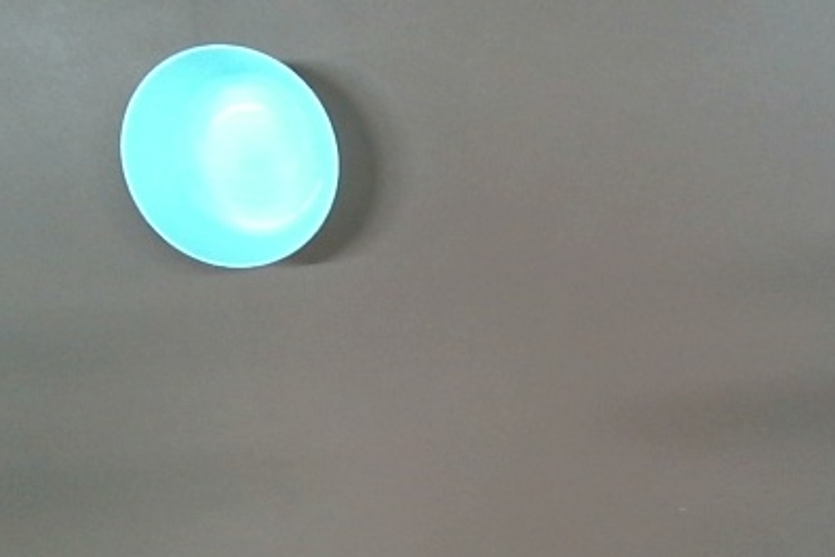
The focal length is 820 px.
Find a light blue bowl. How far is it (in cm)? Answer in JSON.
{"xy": [230, 152], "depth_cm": 48.4}
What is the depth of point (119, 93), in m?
0.478
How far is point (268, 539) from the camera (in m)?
0.563
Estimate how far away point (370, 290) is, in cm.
51.1
